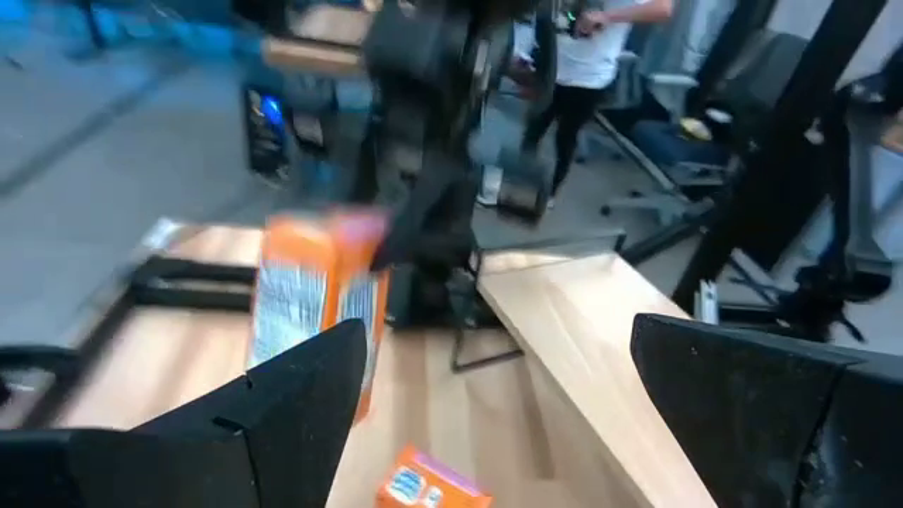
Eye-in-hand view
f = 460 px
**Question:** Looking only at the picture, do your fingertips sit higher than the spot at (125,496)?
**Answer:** yes

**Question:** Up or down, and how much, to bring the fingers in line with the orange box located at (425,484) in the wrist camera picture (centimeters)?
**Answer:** 19.5 down

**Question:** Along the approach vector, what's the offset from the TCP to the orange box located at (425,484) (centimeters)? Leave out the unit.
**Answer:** 14.1

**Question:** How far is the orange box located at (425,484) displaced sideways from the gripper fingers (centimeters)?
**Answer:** 3.2 left

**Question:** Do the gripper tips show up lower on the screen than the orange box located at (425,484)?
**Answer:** no

